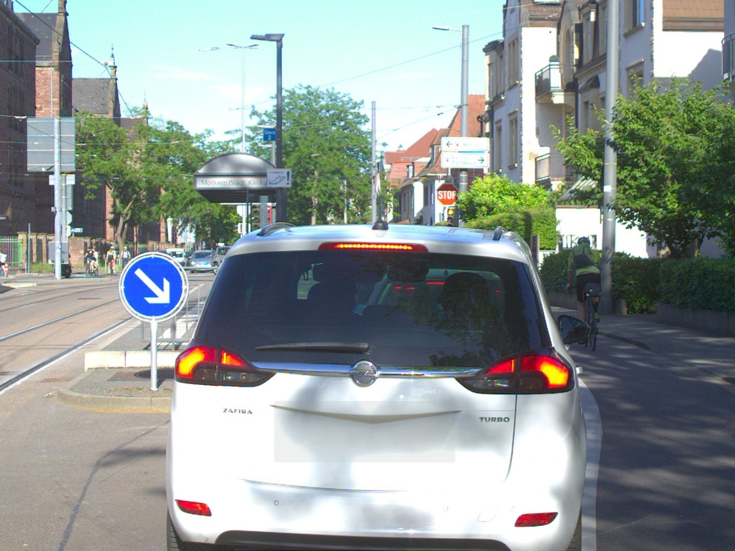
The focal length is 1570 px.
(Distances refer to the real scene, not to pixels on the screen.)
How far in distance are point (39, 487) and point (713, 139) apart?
2238 cm

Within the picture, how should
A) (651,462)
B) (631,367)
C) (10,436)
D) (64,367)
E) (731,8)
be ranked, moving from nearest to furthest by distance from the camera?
(651,462) → (10,436) → (64,367) → (631,367) → (731,8)

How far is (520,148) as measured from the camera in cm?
7153

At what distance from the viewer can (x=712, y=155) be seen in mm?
29950

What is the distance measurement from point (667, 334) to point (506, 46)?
4903 cm

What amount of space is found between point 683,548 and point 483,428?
2638 millimetres

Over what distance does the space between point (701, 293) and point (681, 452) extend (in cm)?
1714

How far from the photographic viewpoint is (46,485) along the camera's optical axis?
10068 millimetres

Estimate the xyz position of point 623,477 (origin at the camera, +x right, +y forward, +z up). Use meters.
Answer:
(1.78, 11.01, -1.40)

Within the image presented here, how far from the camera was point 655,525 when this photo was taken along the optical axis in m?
9.09

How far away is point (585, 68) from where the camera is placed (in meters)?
66.1

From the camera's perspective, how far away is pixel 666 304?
34193 millimetres

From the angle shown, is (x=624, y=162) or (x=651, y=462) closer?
(x=651, y=462)

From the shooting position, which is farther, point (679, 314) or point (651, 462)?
point (679, 314)

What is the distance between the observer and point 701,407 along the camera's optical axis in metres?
15.8

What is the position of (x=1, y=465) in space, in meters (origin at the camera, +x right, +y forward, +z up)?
(-2.57, 11.02, -1.33)

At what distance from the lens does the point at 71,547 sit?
8.09m

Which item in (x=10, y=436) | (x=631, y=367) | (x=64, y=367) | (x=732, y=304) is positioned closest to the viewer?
(x=10, y=436)

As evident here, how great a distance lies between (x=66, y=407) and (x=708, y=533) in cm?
754

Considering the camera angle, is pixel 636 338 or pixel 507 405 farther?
pixel 636 338

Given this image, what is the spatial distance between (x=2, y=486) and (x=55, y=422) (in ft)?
11.5

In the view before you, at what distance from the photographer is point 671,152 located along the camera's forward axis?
112 feet

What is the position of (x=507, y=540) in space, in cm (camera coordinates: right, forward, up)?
(55, 620, -104)
